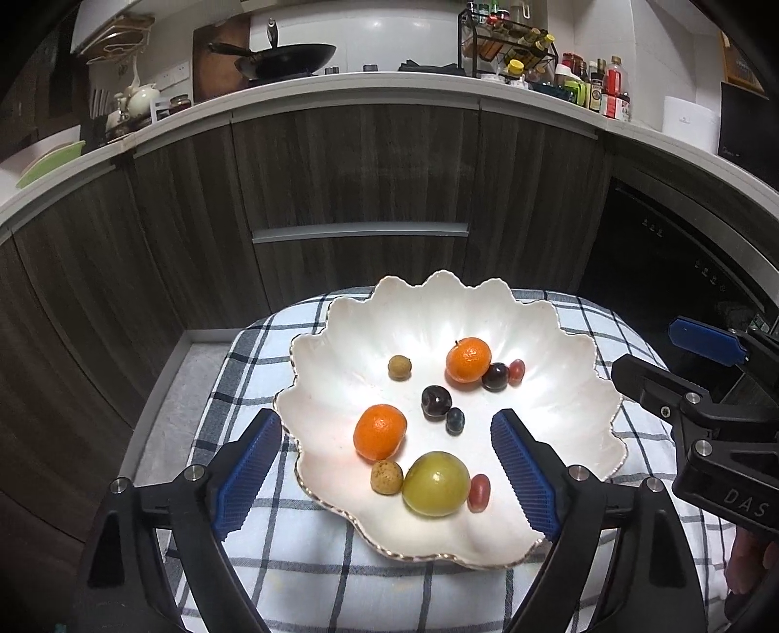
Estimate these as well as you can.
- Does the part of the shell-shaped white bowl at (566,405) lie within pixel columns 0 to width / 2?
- no
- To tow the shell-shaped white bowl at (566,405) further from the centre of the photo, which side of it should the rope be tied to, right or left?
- right
